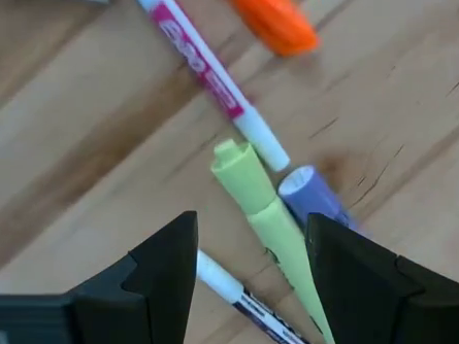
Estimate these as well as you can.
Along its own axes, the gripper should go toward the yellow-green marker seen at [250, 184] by 0.1 in to the left and 0.2 in up.
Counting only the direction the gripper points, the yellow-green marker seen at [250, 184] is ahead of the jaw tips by 1.0 in.
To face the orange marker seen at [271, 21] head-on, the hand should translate 0.2 in to the right and 2.6 in up.
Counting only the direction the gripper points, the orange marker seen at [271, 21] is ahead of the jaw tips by 1.6 in.
